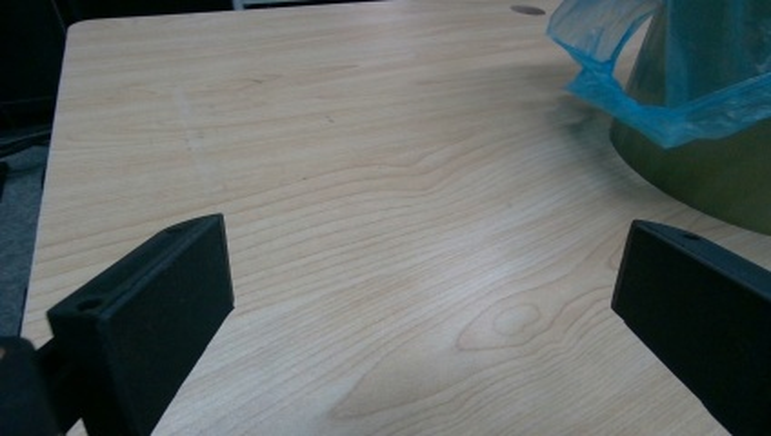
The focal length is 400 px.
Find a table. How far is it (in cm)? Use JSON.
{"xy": [364, 182], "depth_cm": 24.0}
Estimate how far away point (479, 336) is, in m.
0.168
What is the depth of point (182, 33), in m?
0.402
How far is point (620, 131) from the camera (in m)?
0.284
